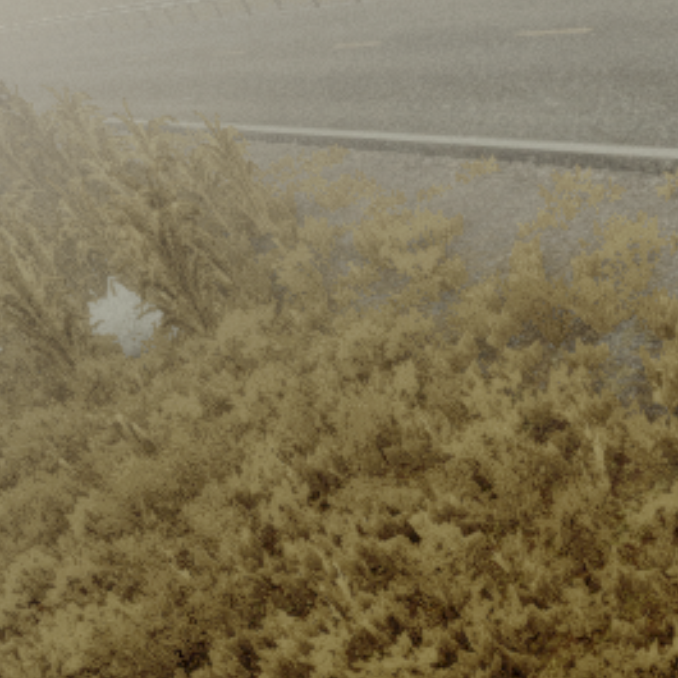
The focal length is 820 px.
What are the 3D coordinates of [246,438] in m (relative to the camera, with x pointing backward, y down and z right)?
(-7.61, 0.93, -0.77)

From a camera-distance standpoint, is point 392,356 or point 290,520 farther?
point 392,356

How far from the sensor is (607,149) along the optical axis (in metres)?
10.0

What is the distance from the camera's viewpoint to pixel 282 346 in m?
9.06

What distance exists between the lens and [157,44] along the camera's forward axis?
30647mm

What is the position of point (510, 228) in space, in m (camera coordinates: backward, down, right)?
(-9.61, -1.23, 2.00)

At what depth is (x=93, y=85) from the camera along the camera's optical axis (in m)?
28.2

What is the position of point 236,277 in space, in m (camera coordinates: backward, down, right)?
(-10.66, -0.64, -1.11)

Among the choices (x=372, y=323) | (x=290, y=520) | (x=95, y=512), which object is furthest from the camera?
(x=372, y=323)

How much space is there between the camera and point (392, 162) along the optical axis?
42.9 feet

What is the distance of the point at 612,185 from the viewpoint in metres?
9.48

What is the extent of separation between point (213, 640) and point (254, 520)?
127cm

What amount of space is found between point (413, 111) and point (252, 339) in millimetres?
6562

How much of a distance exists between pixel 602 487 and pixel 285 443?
3037mm

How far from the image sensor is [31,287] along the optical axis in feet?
34.4

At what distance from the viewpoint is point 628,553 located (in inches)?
198

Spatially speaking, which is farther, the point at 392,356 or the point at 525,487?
the point at 392,356

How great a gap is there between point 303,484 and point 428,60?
11612 millimetres

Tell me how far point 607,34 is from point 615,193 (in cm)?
544

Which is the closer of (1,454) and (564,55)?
(1,454)

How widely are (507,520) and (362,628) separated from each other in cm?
133

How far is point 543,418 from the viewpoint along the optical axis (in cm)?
657

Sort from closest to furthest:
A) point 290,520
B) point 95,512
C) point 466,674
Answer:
point 466,674 → point 290,520 → point 95,512
